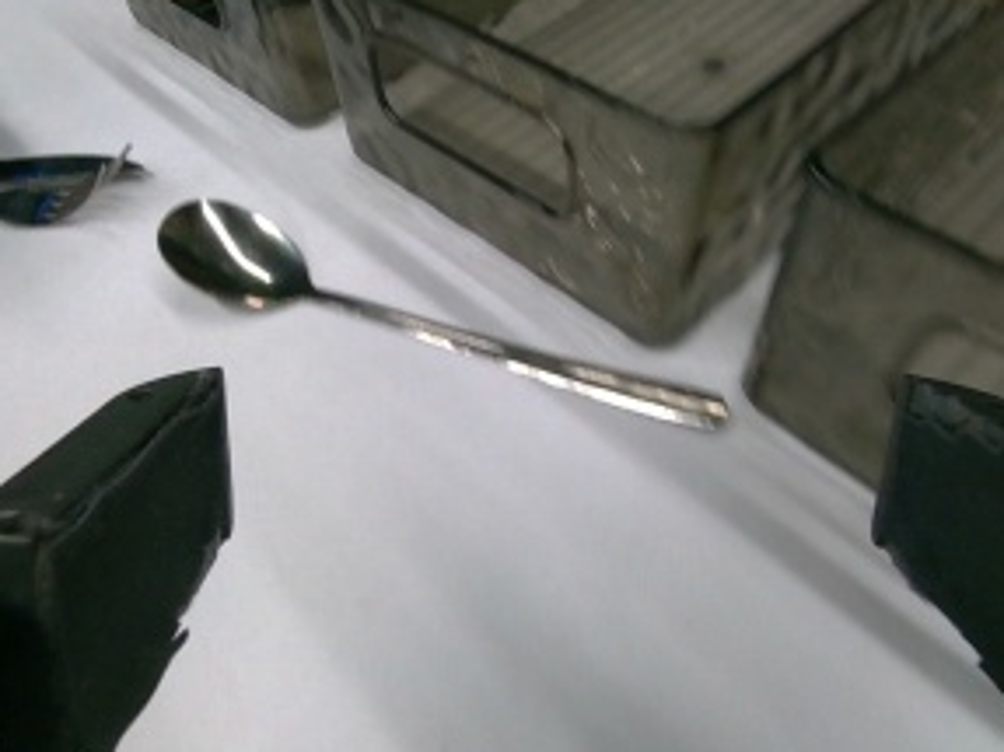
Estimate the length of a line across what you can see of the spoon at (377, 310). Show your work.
Real size ≈ 15.8 cm
Opposite edges: (164, 226), (632, 412)
Size in the image = √((632 − 164)² + (412 − 226)²) = 504 px
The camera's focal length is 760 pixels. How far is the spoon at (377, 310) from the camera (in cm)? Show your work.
Distance = focal length × real size ÷ size in the image = 760 × 15.8 ÷ 504 = 23.8 cm
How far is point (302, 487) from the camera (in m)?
0.204
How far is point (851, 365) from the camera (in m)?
0.166
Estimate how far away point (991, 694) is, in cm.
15.8
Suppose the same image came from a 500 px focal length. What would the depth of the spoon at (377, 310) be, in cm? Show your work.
Distance = focal length × real size ÷ size in the image = 500 × 15.8 ÷ 504 = 15.7 cm
